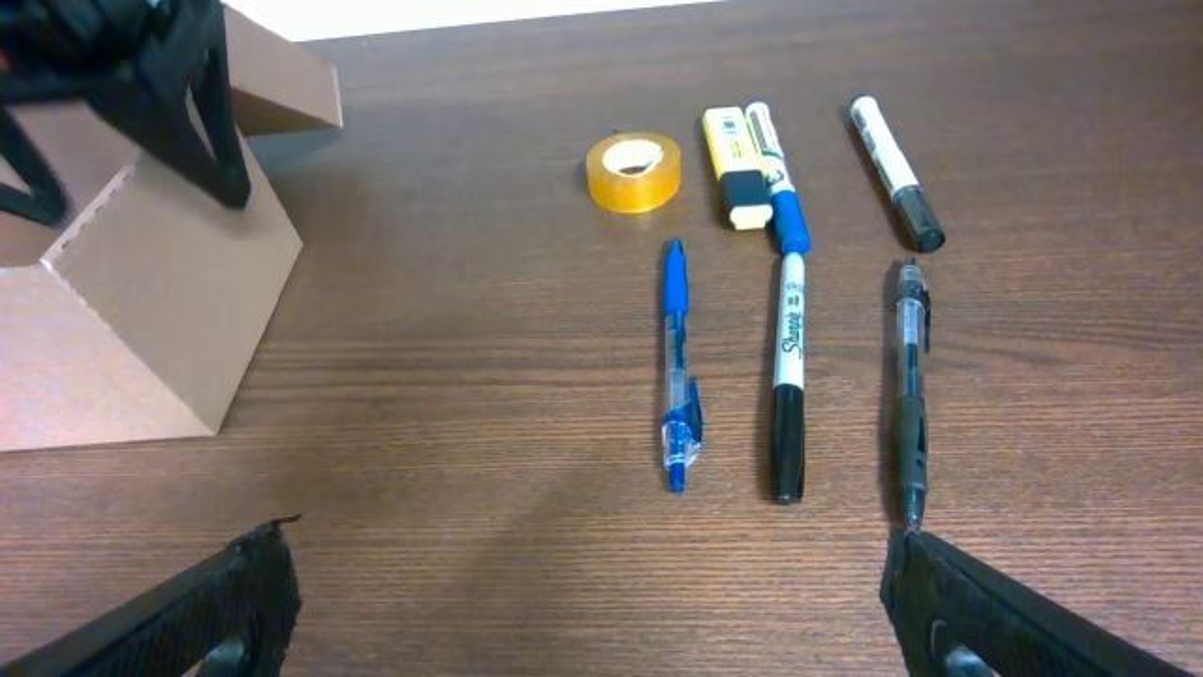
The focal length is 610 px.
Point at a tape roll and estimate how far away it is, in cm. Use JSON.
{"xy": [632, 162], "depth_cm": 35.6}
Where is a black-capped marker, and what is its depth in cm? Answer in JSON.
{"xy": [908, 198], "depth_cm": 31.8}
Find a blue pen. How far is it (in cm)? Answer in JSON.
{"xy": [683, 403], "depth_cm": 25.1}
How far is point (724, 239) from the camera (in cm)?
32.9
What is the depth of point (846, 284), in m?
0.299
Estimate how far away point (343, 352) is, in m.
0.297
